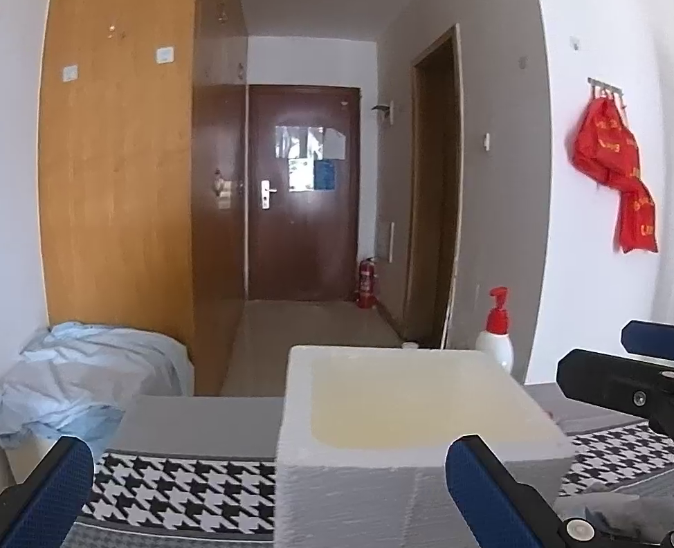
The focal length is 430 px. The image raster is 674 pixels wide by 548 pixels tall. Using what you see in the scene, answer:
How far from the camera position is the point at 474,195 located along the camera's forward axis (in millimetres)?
2064

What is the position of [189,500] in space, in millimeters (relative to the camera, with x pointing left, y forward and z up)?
(142, 364, -227)

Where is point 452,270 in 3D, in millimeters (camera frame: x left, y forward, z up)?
(-657, 2352, 25)

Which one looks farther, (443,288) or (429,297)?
(429,297)

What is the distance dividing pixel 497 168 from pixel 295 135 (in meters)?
2.420

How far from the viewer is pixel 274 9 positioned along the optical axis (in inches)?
117.40

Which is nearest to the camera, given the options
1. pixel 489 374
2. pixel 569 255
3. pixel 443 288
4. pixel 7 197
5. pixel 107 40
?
pixel 489 374

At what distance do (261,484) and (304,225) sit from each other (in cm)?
364.6

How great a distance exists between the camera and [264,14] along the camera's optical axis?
121.06 inches

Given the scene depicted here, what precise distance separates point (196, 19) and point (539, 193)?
55.46 inches

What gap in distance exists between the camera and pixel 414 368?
1.203ft

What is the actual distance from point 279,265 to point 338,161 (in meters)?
1.132

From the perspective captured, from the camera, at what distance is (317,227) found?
4.005 metres

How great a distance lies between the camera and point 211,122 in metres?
1.726

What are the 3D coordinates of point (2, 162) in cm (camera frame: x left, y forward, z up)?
(103.3, 101.2, 39.2)

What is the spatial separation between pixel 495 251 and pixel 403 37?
6.868 feet

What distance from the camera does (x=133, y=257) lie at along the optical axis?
1370mm

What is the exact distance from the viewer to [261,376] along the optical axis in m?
2.384

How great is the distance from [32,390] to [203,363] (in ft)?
2.475

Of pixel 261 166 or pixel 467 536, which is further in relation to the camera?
pixel 261 166

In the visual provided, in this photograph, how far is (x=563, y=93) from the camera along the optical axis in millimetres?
1362

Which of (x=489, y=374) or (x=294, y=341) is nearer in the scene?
(x=489, y=374)

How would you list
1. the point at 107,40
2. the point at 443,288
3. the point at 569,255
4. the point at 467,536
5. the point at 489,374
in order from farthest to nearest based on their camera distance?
the point at 443,288 > the point at 569,255 > the point at 107,40 > the point at 489,374 > the point at 467,536
